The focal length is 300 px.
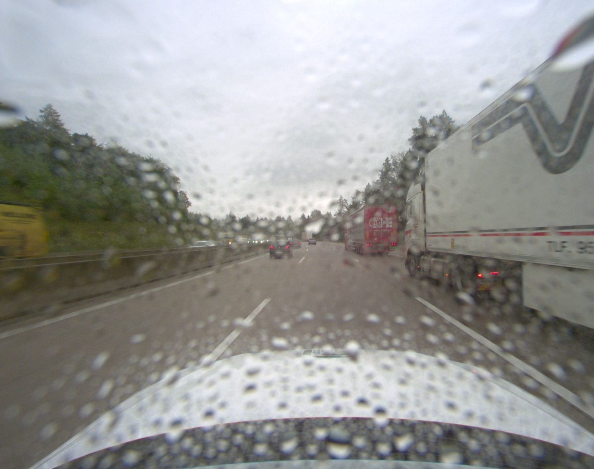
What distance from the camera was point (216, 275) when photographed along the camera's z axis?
1350cm

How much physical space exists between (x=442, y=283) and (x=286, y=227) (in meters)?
16.7

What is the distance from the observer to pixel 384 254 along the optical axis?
21934 millimetres

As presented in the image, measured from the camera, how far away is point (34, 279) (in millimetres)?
7500

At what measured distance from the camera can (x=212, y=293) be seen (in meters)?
8.88

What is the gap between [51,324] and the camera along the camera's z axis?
20.0 feet

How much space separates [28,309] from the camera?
23.2ft

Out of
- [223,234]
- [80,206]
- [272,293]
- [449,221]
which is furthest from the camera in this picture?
[223,234]

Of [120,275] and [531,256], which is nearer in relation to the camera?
[531,256]

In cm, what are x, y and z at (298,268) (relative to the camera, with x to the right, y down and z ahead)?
(15, 175, 1562)

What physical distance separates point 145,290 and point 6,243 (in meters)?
14.5

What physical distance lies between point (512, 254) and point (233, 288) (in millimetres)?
7657

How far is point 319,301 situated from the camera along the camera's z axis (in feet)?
24.0

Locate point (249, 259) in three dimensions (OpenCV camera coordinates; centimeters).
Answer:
(-351, 193, 2322)

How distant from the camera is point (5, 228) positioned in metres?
18.7

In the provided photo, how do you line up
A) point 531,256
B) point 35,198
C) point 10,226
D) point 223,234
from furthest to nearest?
point 223,234
point 35,198
point 10,226
point 531,256

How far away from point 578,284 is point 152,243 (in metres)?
61.0

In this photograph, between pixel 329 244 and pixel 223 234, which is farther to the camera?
pixel 223 234

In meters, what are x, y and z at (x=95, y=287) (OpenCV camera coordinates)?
(-5.74, 1.50, 9.20)

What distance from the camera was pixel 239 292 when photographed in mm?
8839

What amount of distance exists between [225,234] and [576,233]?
72915 millimetres

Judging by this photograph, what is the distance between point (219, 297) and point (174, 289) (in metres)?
2.42

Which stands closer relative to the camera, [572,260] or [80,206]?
[572,260]
